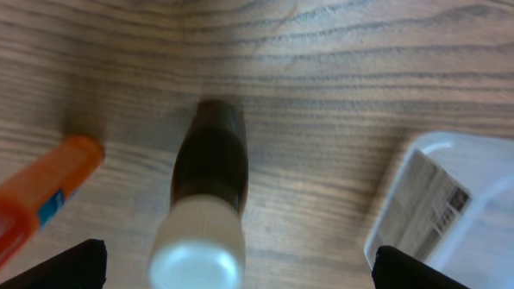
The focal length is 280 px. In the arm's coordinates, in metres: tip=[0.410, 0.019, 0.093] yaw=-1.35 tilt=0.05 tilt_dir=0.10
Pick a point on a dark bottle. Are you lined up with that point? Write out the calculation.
Dark bottle: pixel (198, 251)
Going straight down, the gripper lands at: (236, 255)
Offset right in the image ≈ -0.010 m
Offset up in the image ≈ 0.015 m
Image right, in the arm's axes = (cos(yaw), sin(yaw)) = (cos(-1.35), sin(-1.35)) = (0.219, -0.976)
Image up, in the arm's axes = (-sin(yaw), cos(yaw)) = (0.976, 0.219)
Move = offset right × image right + offset up × image up = -0.010 × (0.219, -0.976) + 0.015 × (0.976, 0.219) = (0.012, 0.013) m
Target = tip + move = (0.410, 0.019) + (0.012, 0.013) = (0.422, 0.032) m
Length of the move = √(0.012² + 0.013²) = 0.018 m
Lined up (within 0.02 m)? 0.018 < 0.02, so yes
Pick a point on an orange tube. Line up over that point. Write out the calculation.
Orange tube: pixel (7, 215)
Going straight down, the gripper lands at: (236, 255)
Offset right in the image ≈ -0.094 m
Offset up in the image ≈ 0.001 m
Image right, in the arm's axes = (cos(yaw), sin(yaw)) = (cos(-1.35), sin(-1.35)) = (0.219, -0.976)
Image up, in the arm's axes = (-sin(yaw), cos(yaw)) = (0.976, 0.219)
Move = offset right × image right + offset up × image up = -0.094 × (0.219, -0.976) + 0.001 × (0.976, 0.219) = (-0.020, 0.092) m
Target = tip + move = (0.410, 0.019) + (-0.020, 0.092) = (0.390, 0.111) m
Length of the move = √((-0.020)² + 0.092²) = 0.094 m
Already lined up (within 0.02 m)? 0.094 ≥ 0.02, so no
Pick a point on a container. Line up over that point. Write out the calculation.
Container: pixel (446, 220)
Going straight down, the gripper lands at: (236, 255)
Offset right in the image ≈ 0.103 m
Offset up in the image ≈ -0.013 m (measured in the arm's xy plane; from this camera angle, the point appears above the landing spot)
Image right, in the arm's axes = (cos(yaw), sin(yaw)) = (cos(-1.35), sin(-1.35)) = (0.219, -0.976)
Image up, in the arm's axes = (-sin(yaw), cos(yaw)) = (0.976, 0.219)
Move = offset right × image right + offset up × image up = 0.103 × (0.219, -0.976) + (-0.013) × (0.976, 0.219) = (0.010, -0.103) m
Target = tip + move = (0.410, 0.019) + (0.010, -0.103) = (0.420, -0.084) m
Length of the move = √(0.010² + (-0.103)²) = 0.103 m
Already lined up (within 0.02 m)? 0.103 ≥ 0.02, so no
